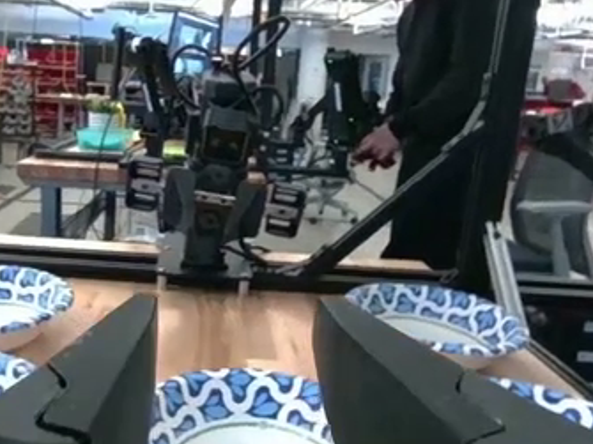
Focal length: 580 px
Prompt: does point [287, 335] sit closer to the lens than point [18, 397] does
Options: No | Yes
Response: No

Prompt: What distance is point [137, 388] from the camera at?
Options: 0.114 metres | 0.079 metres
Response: 0.079 metres

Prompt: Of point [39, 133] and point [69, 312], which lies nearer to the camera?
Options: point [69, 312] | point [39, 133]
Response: point [69, 312]

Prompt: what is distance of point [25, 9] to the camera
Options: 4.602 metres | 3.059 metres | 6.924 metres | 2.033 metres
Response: 4.602 metres

